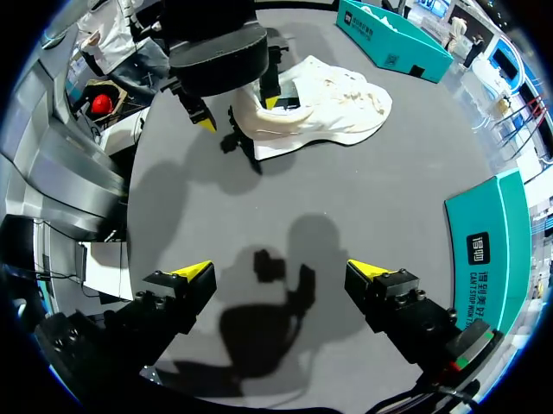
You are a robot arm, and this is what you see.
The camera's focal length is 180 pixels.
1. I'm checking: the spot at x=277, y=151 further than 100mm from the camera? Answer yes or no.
yes
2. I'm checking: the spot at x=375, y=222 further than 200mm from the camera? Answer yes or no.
yes
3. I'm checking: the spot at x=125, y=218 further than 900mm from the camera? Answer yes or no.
no
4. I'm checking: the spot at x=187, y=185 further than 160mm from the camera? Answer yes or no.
yes
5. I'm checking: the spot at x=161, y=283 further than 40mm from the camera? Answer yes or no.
yes
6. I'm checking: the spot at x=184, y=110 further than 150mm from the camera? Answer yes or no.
yes
